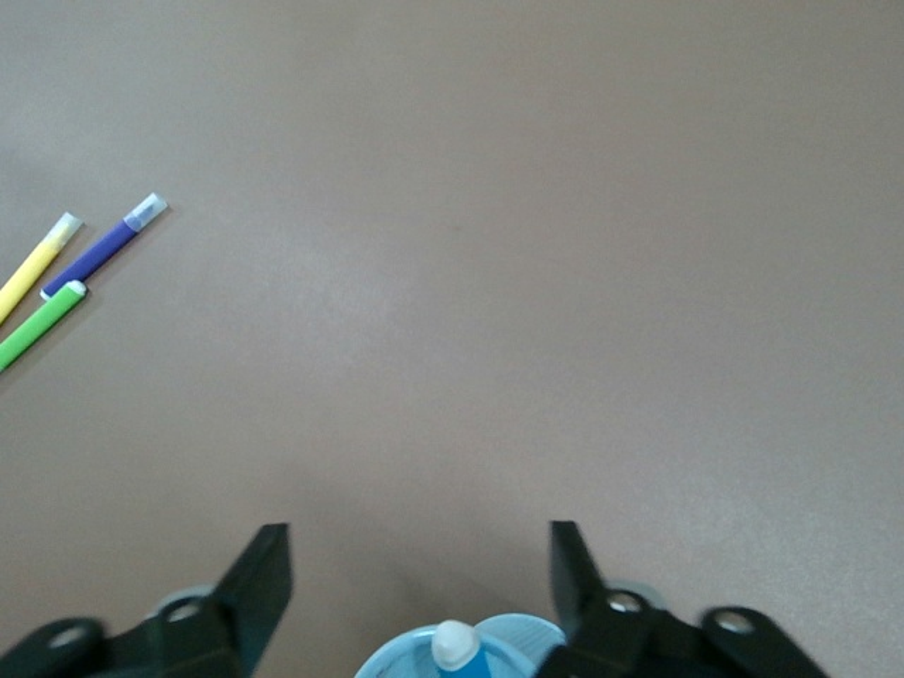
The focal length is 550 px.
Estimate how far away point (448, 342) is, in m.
0.336
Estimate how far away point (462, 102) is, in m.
0.410
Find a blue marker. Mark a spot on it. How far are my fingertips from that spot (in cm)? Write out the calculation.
Where the fingertips would meet: pixel (419, 540), depth ~ 16.4 cm
Blue marker: pixel (146, 212), depth ~ 46.8 cm
Forward = object depth - fingertip depth = 46.8 - 16.4 = 30.4 cm
Right of the fingertips ~ -25.5 cm
Down from the fingertips ~ -17.1 cm
Distance = sqrt(forward**2 + right**2 + down**2) = sqrt(30.4**2 + (-25.5)**2 + (-17.1)**2) = 43.2 cm
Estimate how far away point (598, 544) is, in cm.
26.7
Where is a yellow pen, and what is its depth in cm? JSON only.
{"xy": [54, 240], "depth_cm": 49.1}
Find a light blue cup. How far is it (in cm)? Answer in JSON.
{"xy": [534, 639], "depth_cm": 24.6}
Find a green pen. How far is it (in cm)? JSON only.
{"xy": [74, 290], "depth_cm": 45.4}
